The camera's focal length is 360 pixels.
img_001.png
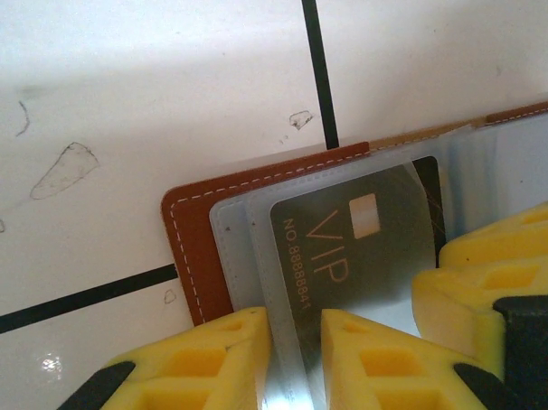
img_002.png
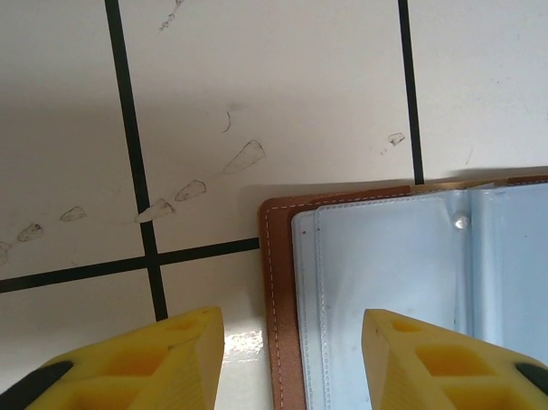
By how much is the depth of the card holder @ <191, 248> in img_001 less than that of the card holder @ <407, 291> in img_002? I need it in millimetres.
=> 44 mm.
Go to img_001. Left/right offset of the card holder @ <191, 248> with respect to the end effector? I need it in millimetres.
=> Left by 25 mm.
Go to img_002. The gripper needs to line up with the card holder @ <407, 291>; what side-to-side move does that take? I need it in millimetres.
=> Right by 42 mm.
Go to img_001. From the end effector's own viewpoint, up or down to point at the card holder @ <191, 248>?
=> Up.
